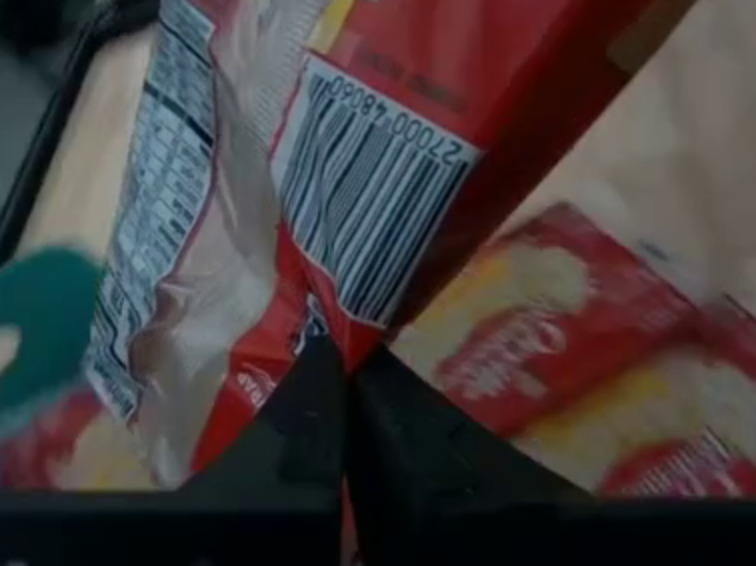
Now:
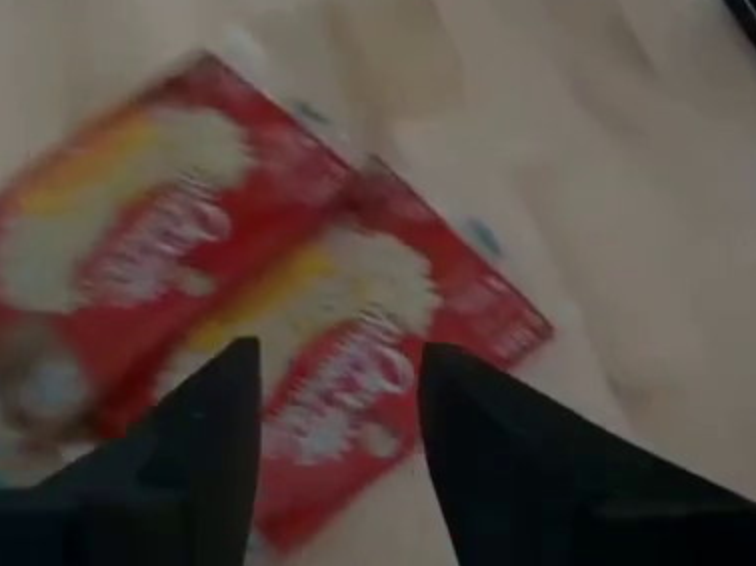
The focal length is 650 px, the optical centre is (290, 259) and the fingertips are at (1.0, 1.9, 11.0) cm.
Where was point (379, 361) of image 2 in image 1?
[708, 484]
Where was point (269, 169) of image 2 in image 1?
[608, 298]
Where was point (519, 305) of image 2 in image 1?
out of view
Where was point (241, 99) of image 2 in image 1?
[588, 240]
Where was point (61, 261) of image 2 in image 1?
[432, 358]
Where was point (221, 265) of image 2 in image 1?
[555, 374]
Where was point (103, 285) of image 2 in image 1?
[457, 379]
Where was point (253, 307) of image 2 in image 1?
[583, 414]
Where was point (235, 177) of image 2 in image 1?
[575, 303]
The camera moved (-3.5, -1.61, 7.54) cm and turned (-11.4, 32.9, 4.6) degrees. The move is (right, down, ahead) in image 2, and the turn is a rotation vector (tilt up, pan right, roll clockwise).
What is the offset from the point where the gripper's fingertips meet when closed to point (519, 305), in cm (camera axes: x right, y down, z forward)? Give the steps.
Match in image 1: out of view, so can't triangulate
Depth ≈ 27.6 cm
Right of the camera = (x - centre x) · depth / focal length = (519 - 290) · 27.6 / 650 = 9.7 cm
Down from the camera = (y - centre y) · depth / focal length = (305 - 259) · 27.6 / 650 = 2.0 cm
Offset = (right, down, depth) - fingertips = (9.7, 2.0, 27.6) - (1.0, 1.9, 11.0) = (8.7, 0.1, 16.6) cm
Would closing now pinch that exact spot? no
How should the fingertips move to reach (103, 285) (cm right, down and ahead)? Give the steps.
Match in image 1: (457, 379)
Lens distortion: small
Corrected for the turn = (457, 379) rotated by (11.4, -32.9, -4.6) degrees = (76, 248)
Parallax in y = 248 - 285 = -37 px
Pixels from centre = 248 - 259 = -11 px
Depth = (focal length · move down - pixels from centre · move ahead) / parallax = (650 · (-1.61) - (-11) · 7.54) / (-37) = (-1046.5 - (-82.94)) / (-37) = -963.56 / (-37) = 26.0 cm
Right of the camera = (x - centre x) · depth / focal length = (103 - 290) · 26.0 / 650 = -7.5 cm
Down from the camera = (y - centre y) · depth / focal length = (285 - 259) · 26.0 / 650 = 1.0 cm
Offset = (right, down, depth) - fingertips = (-7.5, 1.0, 26.0) - (1.0, 1.9, 11.0) = (-8.5, -0.9, 15.0) cm
Would closing now pinch that exact spot? no
